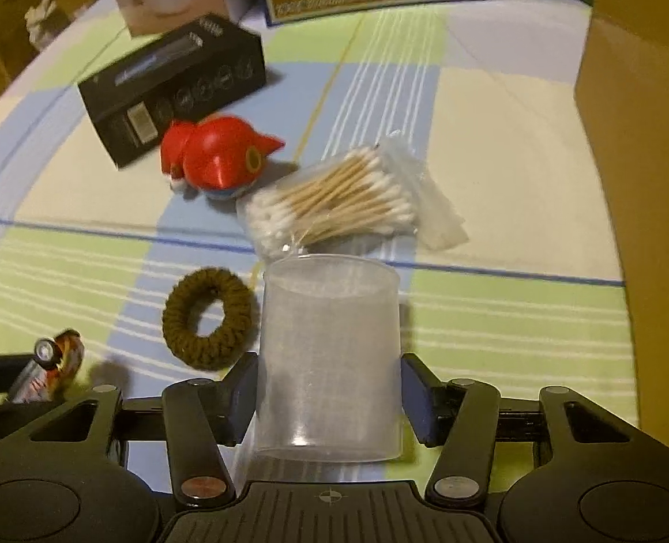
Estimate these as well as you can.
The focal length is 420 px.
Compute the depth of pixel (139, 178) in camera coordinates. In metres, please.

Approximately 0.264 metres.

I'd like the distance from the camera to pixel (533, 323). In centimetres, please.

It's about 18.2 centimetres away.

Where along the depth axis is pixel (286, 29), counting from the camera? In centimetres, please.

It's 34.7 centimetres away.

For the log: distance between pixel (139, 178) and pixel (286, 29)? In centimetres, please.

They're about 19.7 centimetres apart.

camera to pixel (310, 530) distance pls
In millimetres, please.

It's roughly 50 millimetres from the lens.

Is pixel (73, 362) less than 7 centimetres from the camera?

No.

